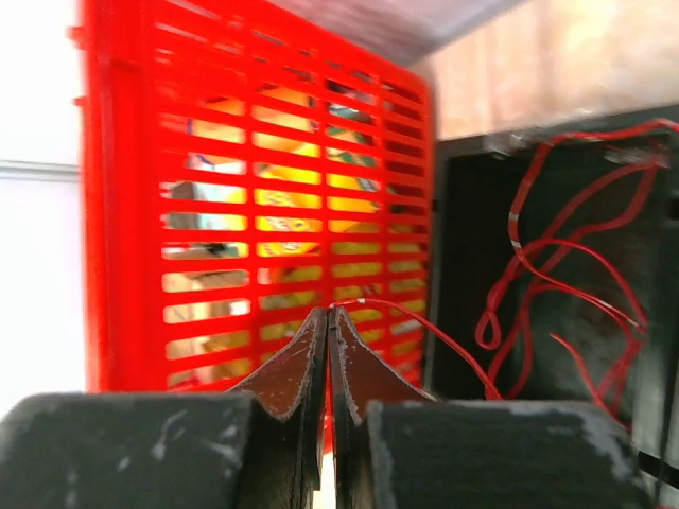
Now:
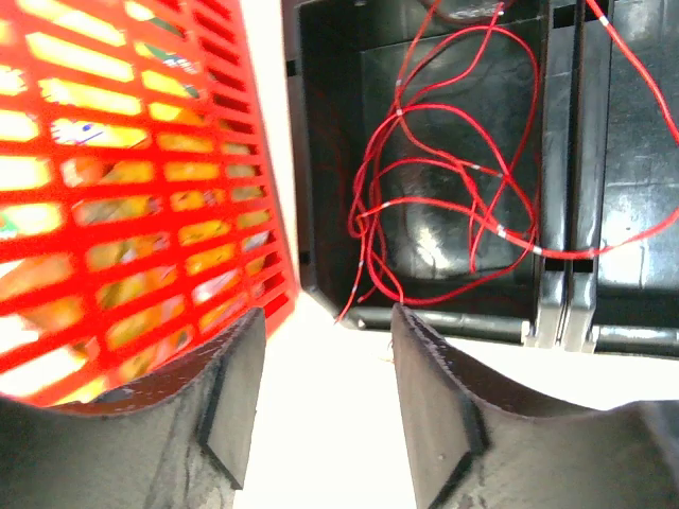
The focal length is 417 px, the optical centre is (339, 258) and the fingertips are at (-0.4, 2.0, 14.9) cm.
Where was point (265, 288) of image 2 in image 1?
[414, 367]
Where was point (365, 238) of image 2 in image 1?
[494, 351]
